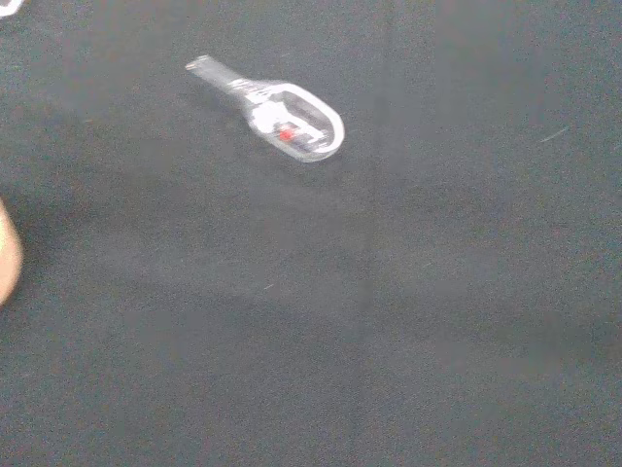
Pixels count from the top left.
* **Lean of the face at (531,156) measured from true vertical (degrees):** 90 degrees
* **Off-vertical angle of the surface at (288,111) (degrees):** 74 degrees
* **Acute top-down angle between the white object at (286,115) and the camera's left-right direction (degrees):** 30 degrees
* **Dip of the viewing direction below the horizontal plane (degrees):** 57 degrees
